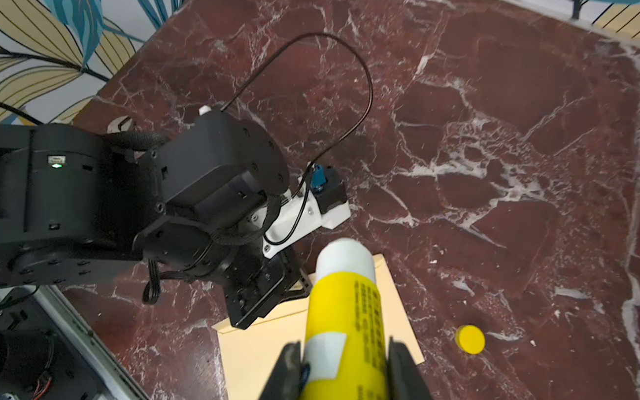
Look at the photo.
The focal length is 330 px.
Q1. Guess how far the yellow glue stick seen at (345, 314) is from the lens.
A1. 10.0 centimetres.

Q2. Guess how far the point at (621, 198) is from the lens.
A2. 37.2 centimetres.

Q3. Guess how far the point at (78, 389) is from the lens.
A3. 43.5 centimetres.

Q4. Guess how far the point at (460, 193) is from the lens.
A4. 41.4 centimetres.

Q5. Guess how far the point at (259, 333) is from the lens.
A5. 41.6 centimetres.

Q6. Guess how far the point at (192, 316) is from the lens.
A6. 44.2 centimetres.

